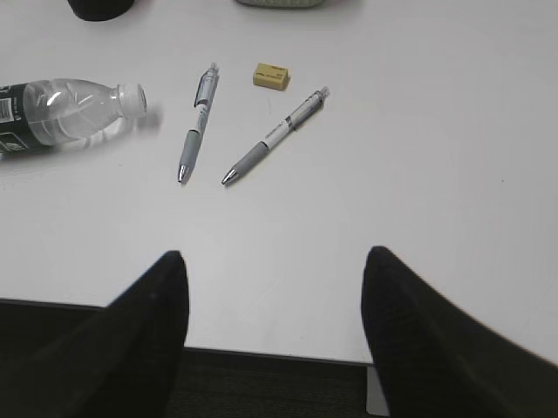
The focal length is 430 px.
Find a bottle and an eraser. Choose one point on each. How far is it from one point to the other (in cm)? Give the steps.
Bottle: at (58, 111), depth ≈ 37.6 cm
Eraser: at (268, 76), depth ≈ 43.3 cm
Gap in the image plane ≈ 18.7 cm
Depth gap = 43.3 - 37.6 = 5.7 cm
Straight-line distance = √(gap in the image plane² + depth gap²) = √(18.7² + 5.7²) = 19.5 cm
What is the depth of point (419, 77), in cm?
43.4
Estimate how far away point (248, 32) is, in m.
0.481
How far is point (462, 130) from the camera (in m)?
0.400
